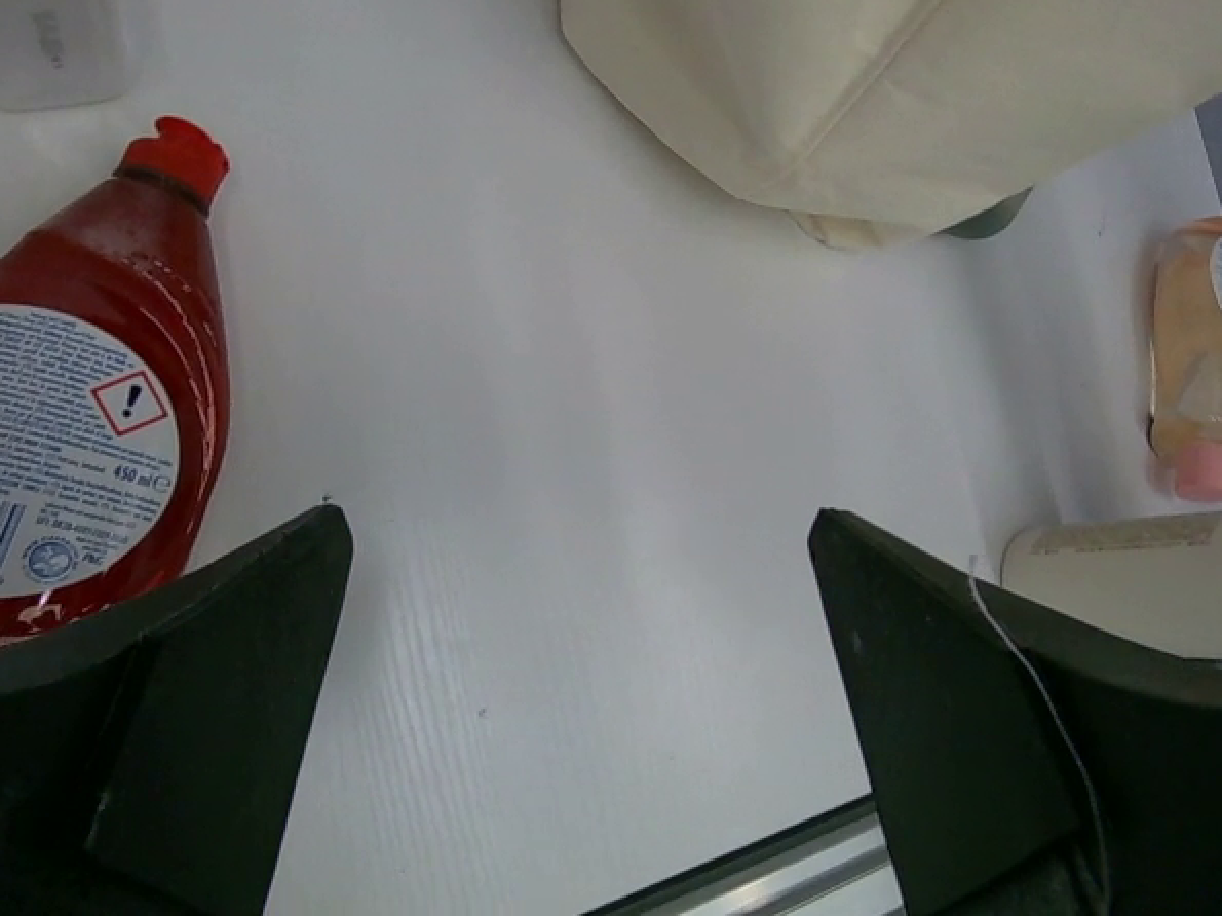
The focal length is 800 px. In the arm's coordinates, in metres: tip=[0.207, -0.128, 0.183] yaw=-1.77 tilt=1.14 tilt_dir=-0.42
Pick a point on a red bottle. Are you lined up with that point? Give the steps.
Red bottle: pixel (83, 397)
Where the gripper would land if lowered straight down: (390, 572)
Gap right in the picture ≈ -0.102 m
Gap up in the picture ≈ 0.044 m
Picture right, in the arm's axes = (cos(yaw), sin(yaw)) = (cos(-1.77), sin(-1.77)) = (-0.198, -0.980)
Picture up, in the arm's axes = (-sin(yaw), cos(yaw)) = (0.980, -0.198)
Move = gap right × picture right + gap up × picture up = -0.102 × (-0.198, -0.980) + 0.044 × (0.980, -0.198) = (0.063, 0.091) m
Target = tip + move = (0.207, -0.128) + (0.063, 0.091) = (0.270, -0.037) m
Length of the move = √(0.063² + 0.091²) = 0.111 m
Lined up (within 0.02 m)? 0.111 ≥ 0.02, so no
